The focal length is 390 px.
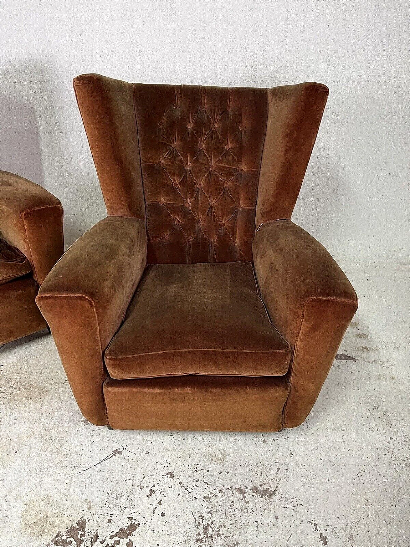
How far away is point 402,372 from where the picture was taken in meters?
1.58

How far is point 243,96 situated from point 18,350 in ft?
4.59

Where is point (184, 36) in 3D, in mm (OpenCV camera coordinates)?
(-101, -1192, 1937)

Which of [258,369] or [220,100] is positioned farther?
[220,100]

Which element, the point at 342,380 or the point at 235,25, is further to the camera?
the point at 235,25

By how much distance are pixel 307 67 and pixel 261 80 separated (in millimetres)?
238

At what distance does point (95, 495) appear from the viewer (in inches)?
42.7

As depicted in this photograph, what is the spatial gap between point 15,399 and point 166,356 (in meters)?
0.71

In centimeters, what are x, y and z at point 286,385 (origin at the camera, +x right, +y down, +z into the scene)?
(24, 33, 114)

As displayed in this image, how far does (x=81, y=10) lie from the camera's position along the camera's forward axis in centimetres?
192

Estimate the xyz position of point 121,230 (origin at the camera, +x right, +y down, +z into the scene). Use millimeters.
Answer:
(-296, -151, 1369)

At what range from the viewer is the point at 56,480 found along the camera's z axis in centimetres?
112

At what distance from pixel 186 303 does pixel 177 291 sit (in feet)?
0.32

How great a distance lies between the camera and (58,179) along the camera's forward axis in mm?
2340

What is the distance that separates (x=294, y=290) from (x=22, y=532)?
0.95 m

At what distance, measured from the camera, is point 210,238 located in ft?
5.37

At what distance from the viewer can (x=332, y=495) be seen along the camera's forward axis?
1.10m

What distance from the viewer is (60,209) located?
150 cm

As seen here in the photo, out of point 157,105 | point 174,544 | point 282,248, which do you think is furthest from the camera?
point 157,105

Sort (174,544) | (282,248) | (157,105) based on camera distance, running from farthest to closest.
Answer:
1. (157,105)
2. (282,248)
3. (174,544)

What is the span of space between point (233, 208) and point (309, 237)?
40 centimetres

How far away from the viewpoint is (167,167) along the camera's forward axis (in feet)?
5.12
